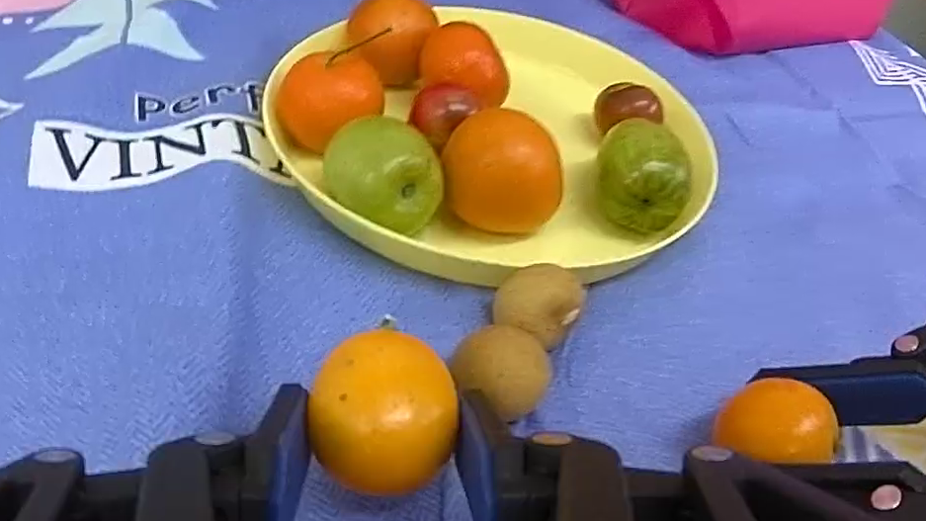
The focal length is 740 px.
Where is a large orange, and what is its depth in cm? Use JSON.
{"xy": [384, 401], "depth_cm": 13.3}
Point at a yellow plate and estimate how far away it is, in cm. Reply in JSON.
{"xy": [560, 66], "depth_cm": 35.7}
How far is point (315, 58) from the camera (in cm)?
28.9
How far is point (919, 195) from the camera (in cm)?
31.2
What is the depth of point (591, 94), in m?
0.346
